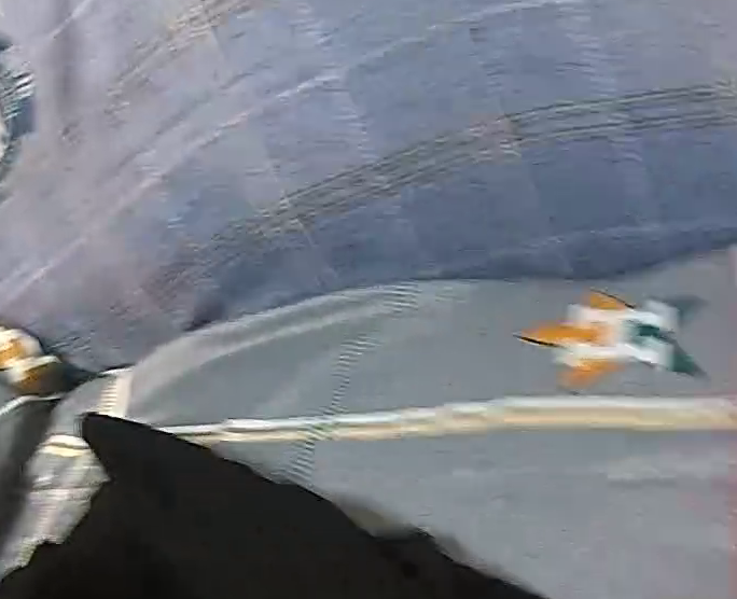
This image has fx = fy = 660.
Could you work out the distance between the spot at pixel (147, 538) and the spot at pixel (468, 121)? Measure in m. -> ~0.32 meters
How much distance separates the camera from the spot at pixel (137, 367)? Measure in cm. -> ~54 centimeters
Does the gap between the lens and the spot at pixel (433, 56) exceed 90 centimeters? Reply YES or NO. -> NO
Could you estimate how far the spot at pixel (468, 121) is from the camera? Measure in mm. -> ~406 millimeters
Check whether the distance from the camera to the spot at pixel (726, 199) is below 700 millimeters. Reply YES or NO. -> YES
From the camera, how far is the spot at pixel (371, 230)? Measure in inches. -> ~18 inches
